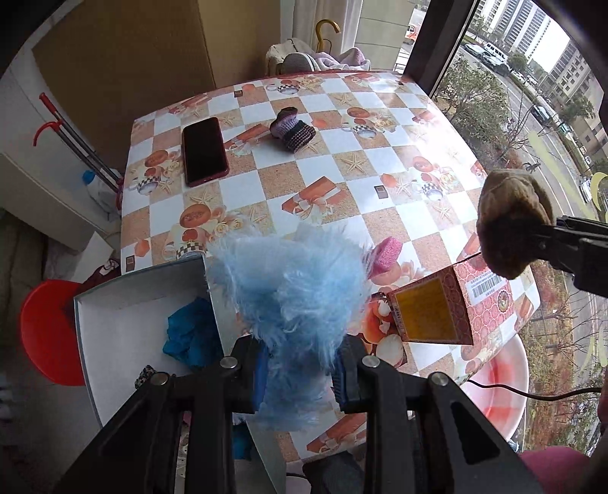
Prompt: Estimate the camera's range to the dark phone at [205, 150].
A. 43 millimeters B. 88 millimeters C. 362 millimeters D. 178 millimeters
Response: C

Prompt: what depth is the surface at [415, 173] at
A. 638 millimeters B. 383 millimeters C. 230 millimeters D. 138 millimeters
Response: B

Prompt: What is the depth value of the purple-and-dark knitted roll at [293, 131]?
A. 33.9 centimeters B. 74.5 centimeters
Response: A

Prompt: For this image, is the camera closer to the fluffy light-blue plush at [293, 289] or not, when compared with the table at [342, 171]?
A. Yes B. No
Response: A

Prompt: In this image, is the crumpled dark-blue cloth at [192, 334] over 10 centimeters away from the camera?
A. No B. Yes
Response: B

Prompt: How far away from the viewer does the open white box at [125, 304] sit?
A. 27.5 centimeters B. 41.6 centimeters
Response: A

